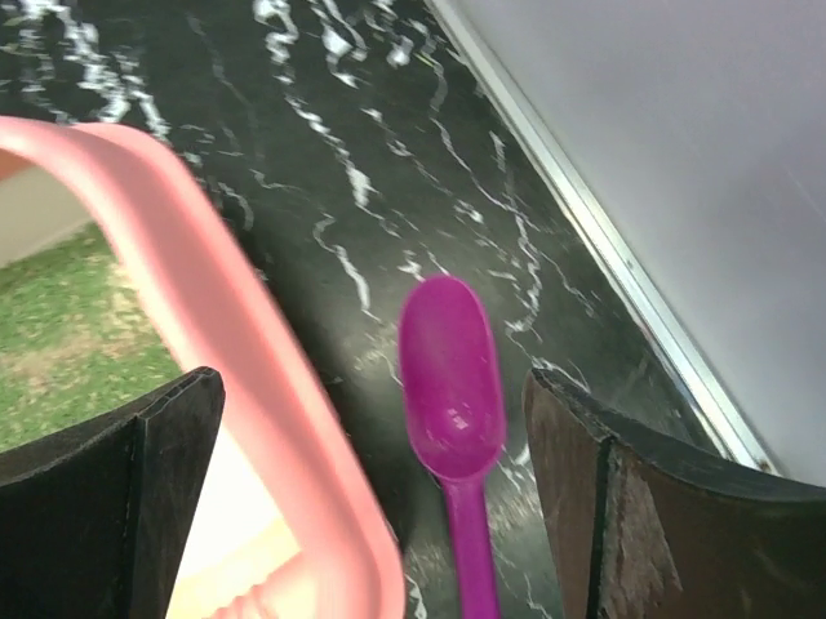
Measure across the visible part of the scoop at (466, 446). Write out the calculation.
Actual size ~ 5.4 cm
Edge pixels: (415, 453), (504, 442)
Apparent size = sqrt((504 - 415)**2 + (453 - 442)**2) = 90 px
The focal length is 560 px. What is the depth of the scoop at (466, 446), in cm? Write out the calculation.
Distance = focal length * actual size / apparent size = 560 * 5.4 / 90 = 33.6 cm
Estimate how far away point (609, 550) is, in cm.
9.3
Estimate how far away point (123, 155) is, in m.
0.281
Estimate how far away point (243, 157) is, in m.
0.405
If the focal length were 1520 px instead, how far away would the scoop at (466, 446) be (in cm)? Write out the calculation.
Distance = focal length * actual size / apparent size = 1520 * 5.4 / 90 = 91.2 cm
